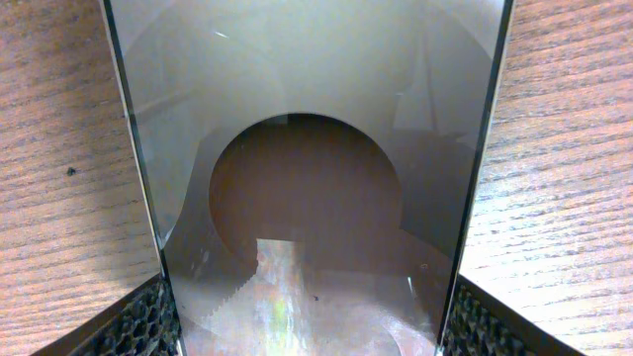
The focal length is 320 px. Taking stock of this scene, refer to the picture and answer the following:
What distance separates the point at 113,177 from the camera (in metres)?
0.083

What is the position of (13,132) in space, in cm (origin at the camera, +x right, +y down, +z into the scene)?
(-7.6, -1.2, 7.9)

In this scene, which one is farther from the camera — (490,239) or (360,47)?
(490,239)

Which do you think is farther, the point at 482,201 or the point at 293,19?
the point at 482,201

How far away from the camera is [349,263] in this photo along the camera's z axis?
0.283 feet

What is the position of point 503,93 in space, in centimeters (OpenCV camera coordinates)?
(4.3, -2.0, 7.4)

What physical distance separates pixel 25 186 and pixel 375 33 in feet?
0.318

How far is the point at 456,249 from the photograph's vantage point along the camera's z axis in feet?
0.287

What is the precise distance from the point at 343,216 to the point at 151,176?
49 millimetres

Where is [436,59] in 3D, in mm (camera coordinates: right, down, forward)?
(25, -25, 68)

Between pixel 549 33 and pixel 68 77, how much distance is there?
4.27 inches

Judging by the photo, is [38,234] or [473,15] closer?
[473,15]

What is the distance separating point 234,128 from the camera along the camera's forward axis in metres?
0.073

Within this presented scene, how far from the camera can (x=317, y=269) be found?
0.286 feet

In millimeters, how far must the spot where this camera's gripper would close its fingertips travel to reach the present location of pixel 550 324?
75

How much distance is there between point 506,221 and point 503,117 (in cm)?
2.9

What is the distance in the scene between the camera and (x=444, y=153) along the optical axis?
0.077 meters

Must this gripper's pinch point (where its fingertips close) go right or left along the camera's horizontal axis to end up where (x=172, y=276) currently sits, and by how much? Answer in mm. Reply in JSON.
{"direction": "left", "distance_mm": 39}

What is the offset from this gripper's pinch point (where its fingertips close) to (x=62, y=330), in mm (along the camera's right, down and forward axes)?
(-83, 16, 9)

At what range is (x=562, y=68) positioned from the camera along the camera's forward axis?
7.2cm

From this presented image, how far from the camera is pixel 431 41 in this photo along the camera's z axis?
6.6 centimetres

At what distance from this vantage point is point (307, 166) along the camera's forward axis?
78 mm

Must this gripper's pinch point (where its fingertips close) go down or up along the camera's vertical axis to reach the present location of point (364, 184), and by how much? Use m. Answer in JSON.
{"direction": "up", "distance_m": 0.032}

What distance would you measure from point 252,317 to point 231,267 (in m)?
0.018
